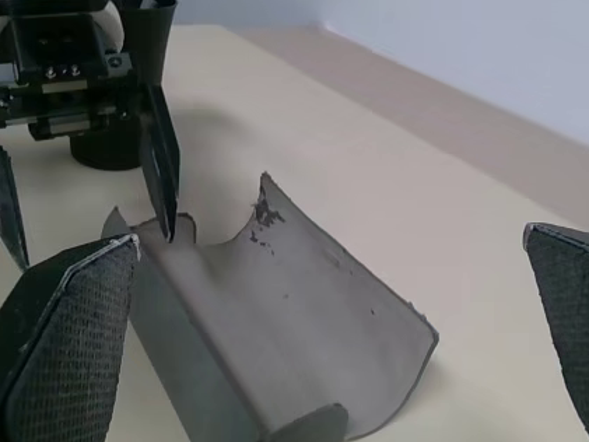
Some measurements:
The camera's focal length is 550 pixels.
From this vantage point, how far off is pixel x=73, y=339?
[A] 3cm [B] 4cm [C] 7cm [D] 2cm
[C]
Work out how far the case at x=283, y=321 is from the camera's viewpoint.
[A] 18cm [B] 77cm [C] 48cm [D] 29cm
[D]
Depth estimate for pixel x=347, y=396, please.
[A] 17cm [B] 25cm
[B]
Estimate depth: pixel x=410, y=65.
[A] 81cm [B] 19cm [C] 9cm [D] 39cm
[A]
Pixel x=448, y=175 nearer to the lens than pixel x=67, y=133?
[A] No [B] Yes
[A]
Which has more distance from the camera: pixel x=588, y=189 or pixel x=65, y=62?
[A] pixel x=65, y=62 [B] pixel x=588, y=189
[B]
